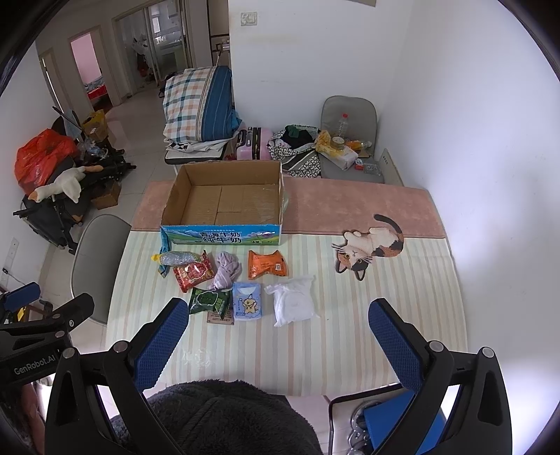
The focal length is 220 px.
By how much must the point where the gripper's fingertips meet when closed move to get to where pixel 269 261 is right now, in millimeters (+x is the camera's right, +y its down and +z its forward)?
(-25, 30, 463)

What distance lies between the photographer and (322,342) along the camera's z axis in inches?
20.49

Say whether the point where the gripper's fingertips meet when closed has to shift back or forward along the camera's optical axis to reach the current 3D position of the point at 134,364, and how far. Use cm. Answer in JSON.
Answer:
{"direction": "back", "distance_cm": 7.1}

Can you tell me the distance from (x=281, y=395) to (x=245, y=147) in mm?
1279

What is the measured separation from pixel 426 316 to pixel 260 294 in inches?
21.16

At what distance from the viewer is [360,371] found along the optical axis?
0.475 meters

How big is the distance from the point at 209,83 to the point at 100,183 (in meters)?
1.488

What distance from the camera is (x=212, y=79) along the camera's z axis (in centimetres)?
113.1

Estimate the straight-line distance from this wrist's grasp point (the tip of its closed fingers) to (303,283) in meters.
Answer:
0.432

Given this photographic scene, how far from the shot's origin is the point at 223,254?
1.899 feet

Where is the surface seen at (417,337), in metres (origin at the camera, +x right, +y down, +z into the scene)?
(0.060, 0.044, 0.072)

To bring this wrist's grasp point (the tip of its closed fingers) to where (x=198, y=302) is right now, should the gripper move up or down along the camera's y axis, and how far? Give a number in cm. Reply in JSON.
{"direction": "down", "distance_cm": 13.5}

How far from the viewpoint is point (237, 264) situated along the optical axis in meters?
0.606

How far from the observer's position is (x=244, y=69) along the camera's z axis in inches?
40.09

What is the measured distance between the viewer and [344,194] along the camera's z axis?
2.531ft

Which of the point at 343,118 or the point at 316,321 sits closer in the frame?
the point at 316,321

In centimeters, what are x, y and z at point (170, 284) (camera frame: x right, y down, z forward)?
(-32.4, 14.1, 58.3)

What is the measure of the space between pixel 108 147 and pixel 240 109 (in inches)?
65.35

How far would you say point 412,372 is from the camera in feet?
0.203

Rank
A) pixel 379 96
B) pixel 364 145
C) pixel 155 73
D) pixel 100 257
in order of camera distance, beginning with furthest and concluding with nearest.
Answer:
pixel 155 73
pixel 364 145
pixel 379 96
pixel 100 257

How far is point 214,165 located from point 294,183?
30.0 cm

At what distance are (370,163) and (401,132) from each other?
34.2 cm

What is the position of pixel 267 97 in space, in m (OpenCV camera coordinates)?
(-0.071, -0.913, 1.200)

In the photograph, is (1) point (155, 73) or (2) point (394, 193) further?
(1) point (155, 73)

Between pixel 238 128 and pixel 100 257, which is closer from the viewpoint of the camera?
pixel 100 257

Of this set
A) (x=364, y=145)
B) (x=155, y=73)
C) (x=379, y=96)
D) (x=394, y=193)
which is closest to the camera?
(x=394, y=193)

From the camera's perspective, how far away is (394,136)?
3.567 ft
